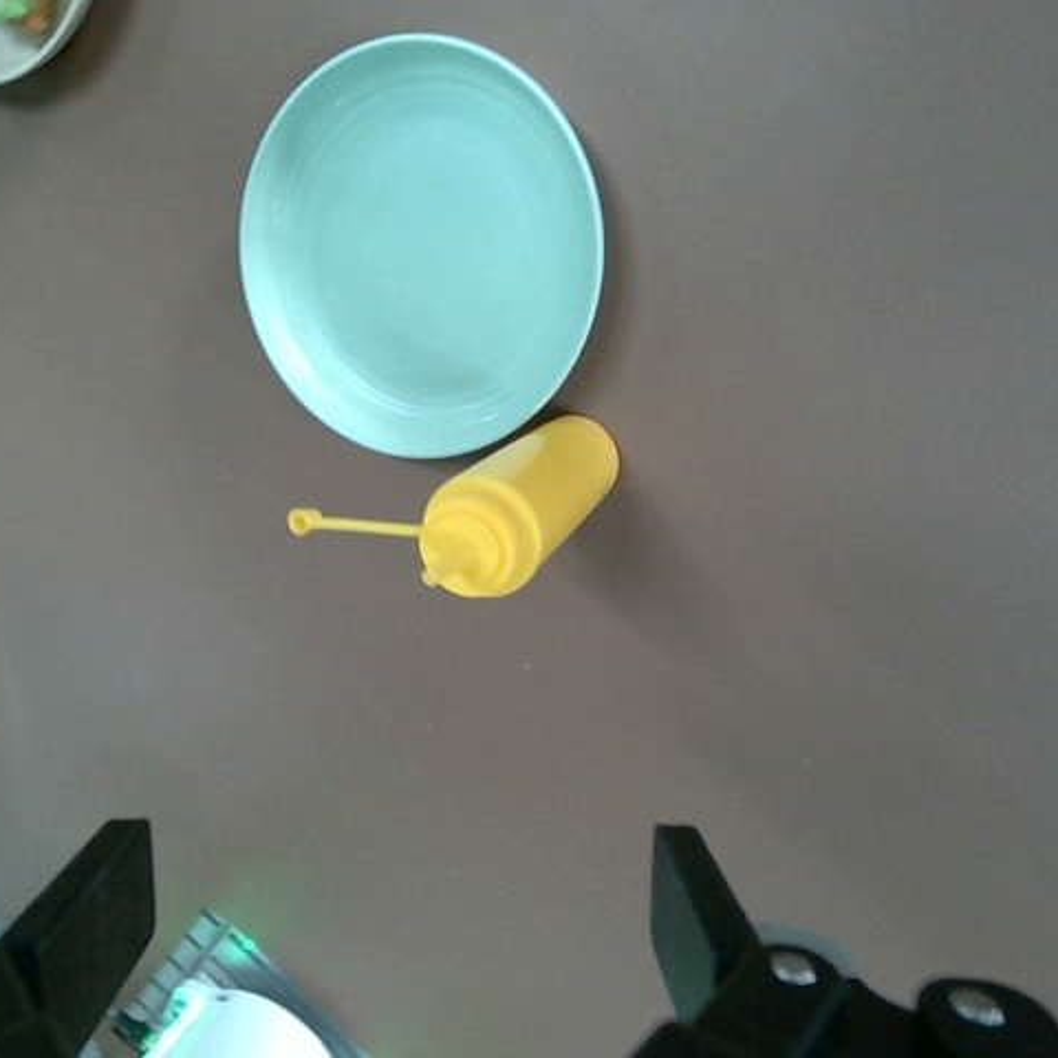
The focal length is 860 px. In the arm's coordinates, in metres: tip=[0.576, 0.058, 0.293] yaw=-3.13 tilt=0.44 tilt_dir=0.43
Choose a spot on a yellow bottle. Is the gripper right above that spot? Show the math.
Yellow bottle: at (494, 519)
Where the gripper would land: (674, 492)
Gap right in the image ≈ -0.040 m
Gap up in the image ≈ 0.021 m, ignoring height (the point only appears below the landing spot because of the viewpoint)
Image right, in the arm's axes = (cos(yaw), sin(yaw)) = (cos(-3.13), sin(-3.13)) = (-1.000, -0.012)
Image up, in the arm's axes = (-sin(yaw), cos(yaw)) = (0.012, -1.000)
Move = gap right × image right + gap up × image up = -0.040 × (-1.000, -0.012) + 0.021 × (0.012, -1.000) = (0.040, -0.021) m
New position = tip + move = (0.576, 0.058) + (0.040, -0.021) = (0.616, 0.037) m
Length of the move = √(0.040² + (-0.021)²) = 0.045 m
Lined up (within 0.02 m)? 0.045 ≥ 0.02, so no
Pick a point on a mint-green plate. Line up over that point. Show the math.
Mint-green plate: at (422, 247)
Where the gripper would land: (674, 492)
Gap right in the image ≈ -0.134 m
Gap up in the image ≈ 0.120 m
Image right, in the arm's axes = (cos(yaw), sin(yaw)) = (cos(-3.13), sin(-3.13)) = (-1.000, -0.012)
Image up, in the arm's axes = (-sin(yaw), cos(yaw)) = (0.012, -1.000)
Move = gap right × image right + gap up × image up = -0.134 × (-1.000, -0.012) + 0.120 × (0.012, -1.000) = (0.135, -0.118) m
New position = tip + move = (0.576, 0.058) + (0.135, -0.118) = (0.711, -0.060) m
Length of the move = √(0.135² + (-0.118)²) = 0.179 m
Already lined up (within 0.02 m)? 0.179 ≥ 0.02, so no
